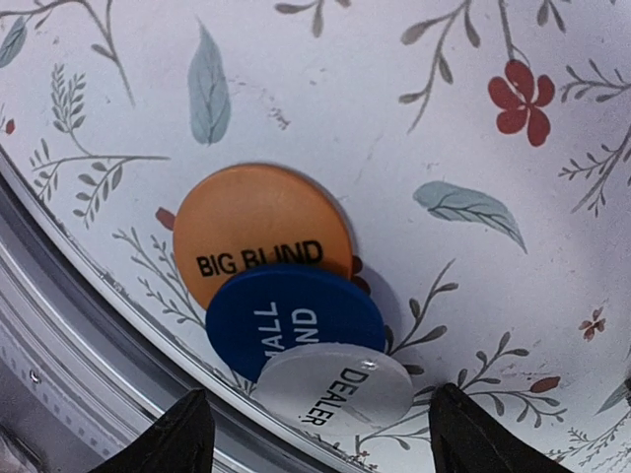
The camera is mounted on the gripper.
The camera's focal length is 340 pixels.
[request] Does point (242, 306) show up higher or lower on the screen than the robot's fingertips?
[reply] higher
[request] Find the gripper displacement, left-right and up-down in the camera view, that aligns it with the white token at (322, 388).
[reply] right by 0 mm, up by 10 mm
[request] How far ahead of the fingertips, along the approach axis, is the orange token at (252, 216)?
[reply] 12 mm
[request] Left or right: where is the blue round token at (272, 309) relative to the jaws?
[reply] left
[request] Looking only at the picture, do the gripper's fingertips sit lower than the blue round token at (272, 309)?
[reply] yes
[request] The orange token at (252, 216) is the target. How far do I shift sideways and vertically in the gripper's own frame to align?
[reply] left by 17 mm, up by 57 mm
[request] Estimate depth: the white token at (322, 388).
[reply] 88 mm
